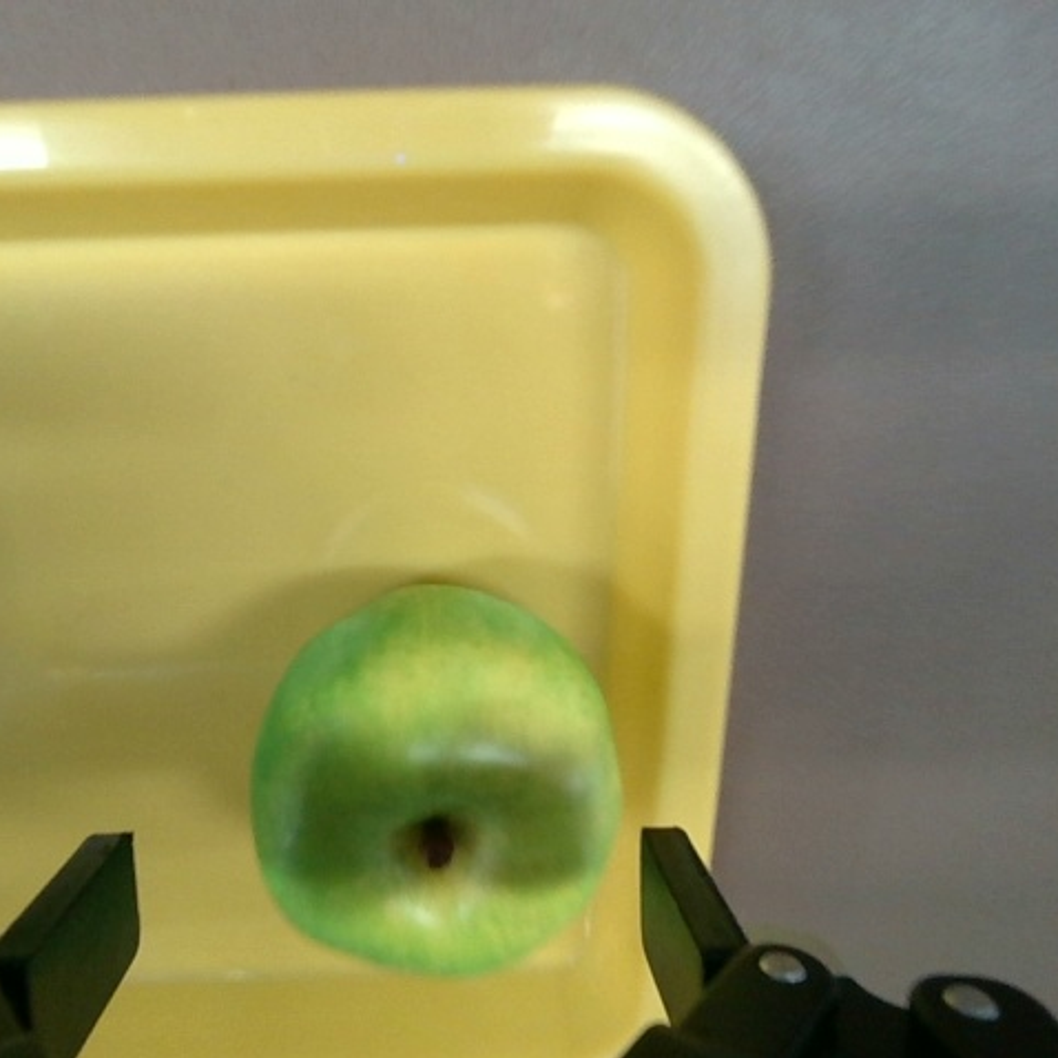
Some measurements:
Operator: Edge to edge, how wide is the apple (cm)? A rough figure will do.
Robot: 7
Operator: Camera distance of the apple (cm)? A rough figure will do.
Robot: 16
